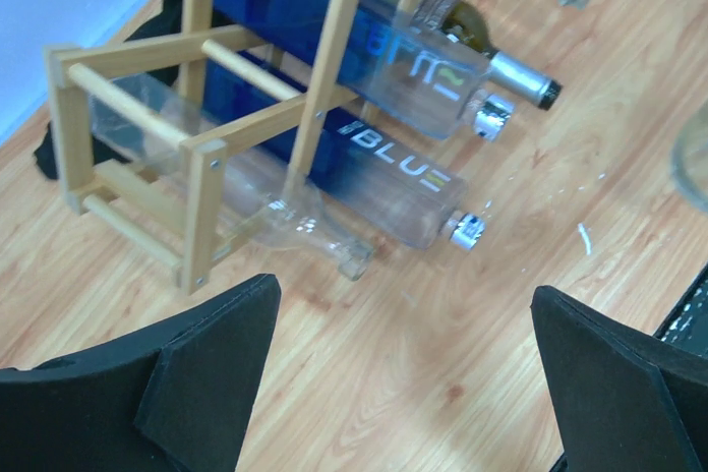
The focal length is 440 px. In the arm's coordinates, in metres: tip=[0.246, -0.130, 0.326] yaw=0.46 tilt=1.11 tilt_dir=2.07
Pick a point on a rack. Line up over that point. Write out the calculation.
Rack: pixel (81, 69)
Spot straight below the gripper: (431, 320)
Error right in the picture ≈ -0.207 m
Error up in the picture ≈ 0.138 m
Picture right, in the arm's axes = (cos(yaw), sin(yaw)) = (cos(0.46), sin(0.46)) = (0.896, 0.444)
Picture up, in the arm's axes = (-sin(yaw), cos(yaw)) = (-0.444, 0.896)
Move = error right * picture right + error up * picture up = -0.207 * (0.896, 0.444) + 0.138 * (-0.444, 0.896) = (-0.247, 0.032) m
New position = tip + move = (0.246, -0.130) + (-0.247, 0.032) = (-0.001, -0.098) m
Distance to move = sqrt((-0.247)^2 + 0.032^2) = 0.249 m
Lined up before moving (within 0.02 m)? 0.249 >= 0.02, so no
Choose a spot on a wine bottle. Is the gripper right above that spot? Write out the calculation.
Wine bottle: pixel (447, 13)
Spot straight below the gripper: (431, 320)
Error right in the picture ≈ 0.018 m
Error up in the picture ≈ 0.261 m
Picture right, in the arm's axes = (cos(yaw), sin(yaw)) = (cos(0.46), sin(0.46)) = (0.896, 0.444)
Picture up, in the arm's axes = (-sin(yaw), cos(yaw)) = (-0.444, 0.896)
Move = error right * picture right + error up * picture up = 0.018 * (0.896, 0.444) + 0.261 * (-0.444, 0.896) = (-0.100, 0.242) m
New position = tip + move = (0.246, -0.130) + (-0.100, 0.242) = (0.146, 0.112) m
Distance to move = sqrt((-0.100)^2 + 0.242^2) = 0.262 m
Lined up (within 0.02 m)? 0.262 >= 0.02, so no
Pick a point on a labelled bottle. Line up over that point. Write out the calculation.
Labelled bottle: pixel (420, 75)
Spot straight below the gripper: (431, 320)
Error right in the picture ≈ -0.003 m
Error up in the picture ≈ 0.178 m
Picture right, in the arm's axes = (cos(yaw), sin(yaw)) = (cos(0.46), sin(0.46)) = (0.896, 0.444)
Picture up, in the arm's axes = (-sin(yaw), cos(yaw)) = (-0.444, 0.896)
Move = error right * picture right + error up * picture up = -0.003 * (0.896, 0.444) + 0.178 * (-0.444, 0.896) = (-0.082, 0.158) m
New position = tip + move = (0.246, -0.130) + (-0.082, 0.158) = (0.164, 0.028) m
Distance to move = sqrt((-0.082)^2 + 0.158^2) = 0.178 m
Lined up before moving (within 0.02 m)? 0.178 >= 0.02, so no
